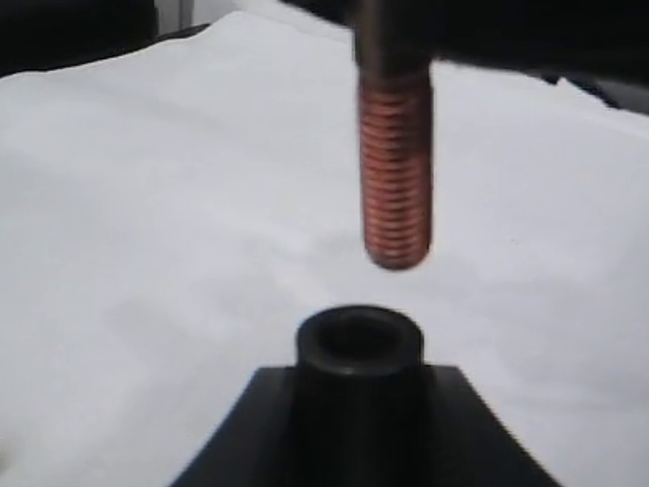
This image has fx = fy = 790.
[request] Depth of the black sleeve at (x=359, y=474) from the viewer in inches?
[reply] That's 4.2 inches.
[request] Estimate how far from the lens the surface at (x=73, y=227) is. Report lengths in inches.
[reply] It's about 16.6 inches away.
[request] Tell me the distance from the camera to the surface at (x=174, y=127). Report lengths in inches.
[reply] The camera is 21.7 inches from the surface at (x=174, y=127).
[request] Can you tell how far the surface at (x=254, y=73) is from the camera in inches?
[reply] Somewhere near 26.7 inches.
[request] Is the surface at (x=138, y=139) more remote from the camera than the surface at (x=301, y=77)?
[reply] nope
[request] Is the surface at (x=379, y=298) or the surface at (x=577, y=225) the nearer one?
[reply] The surface at (x=379, y=298), it seems.
[request] how far is it the surface at (x=73, y=227) to the black sleeve at (x=359, y=474)
Report lengths in inches.
[reply] About 13.6 inches, straight-line.
